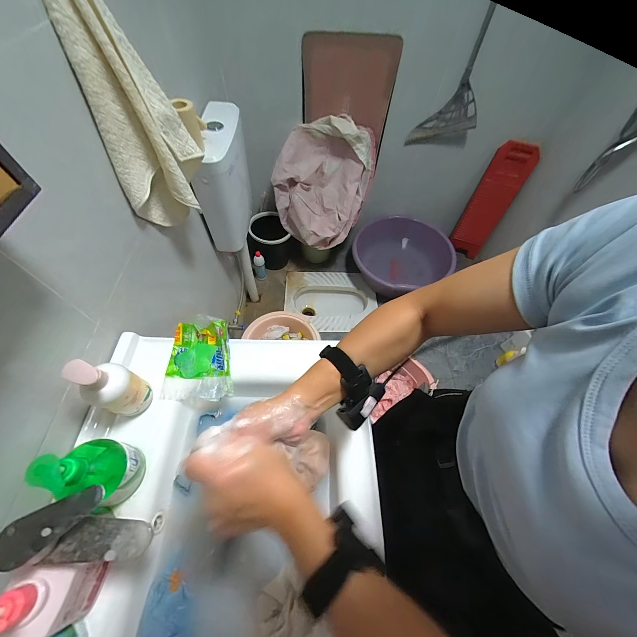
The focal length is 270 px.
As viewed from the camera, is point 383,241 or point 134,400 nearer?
point 134,400

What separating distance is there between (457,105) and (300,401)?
1.35m

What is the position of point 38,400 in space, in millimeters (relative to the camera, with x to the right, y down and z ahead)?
(-414, 121, 400)

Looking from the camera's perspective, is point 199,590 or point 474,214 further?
point 474,214

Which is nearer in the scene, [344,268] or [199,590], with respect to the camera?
[199,590]

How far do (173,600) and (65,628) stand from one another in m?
0.12

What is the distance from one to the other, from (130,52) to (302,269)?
1.33 m

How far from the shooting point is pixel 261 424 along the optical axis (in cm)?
28.3

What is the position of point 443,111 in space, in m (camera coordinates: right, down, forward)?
(0.512, -0.845, 1.104)

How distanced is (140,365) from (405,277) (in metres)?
1.66

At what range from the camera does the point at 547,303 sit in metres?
0.22

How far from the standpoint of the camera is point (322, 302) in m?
1.73

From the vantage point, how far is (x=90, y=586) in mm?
331

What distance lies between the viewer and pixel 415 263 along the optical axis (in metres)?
1.80

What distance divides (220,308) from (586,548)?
1449mm

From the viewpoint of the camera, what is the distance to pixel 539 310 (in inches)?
8.89

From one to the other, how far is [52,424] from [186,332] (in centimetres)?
23.0

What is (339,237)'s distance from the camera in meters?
1.41

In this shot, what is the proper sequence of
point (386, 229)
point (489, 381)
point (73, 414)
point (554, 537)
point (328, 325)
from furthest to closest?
1. point (386, 229)
2. point (328, 325)
3. point (73, 414)
4. point (489, 381)
5. point (554, 537)

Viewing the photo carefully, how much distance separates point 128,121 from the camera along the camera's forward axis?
1.630 feet

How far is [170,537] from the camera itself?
41.8 centimetres

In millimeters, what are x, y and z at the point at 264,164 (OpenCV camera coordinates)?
(-261, -750, 1320)

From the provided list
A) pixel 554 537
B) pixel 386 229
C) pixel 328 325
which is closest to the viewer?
pixel 554 537
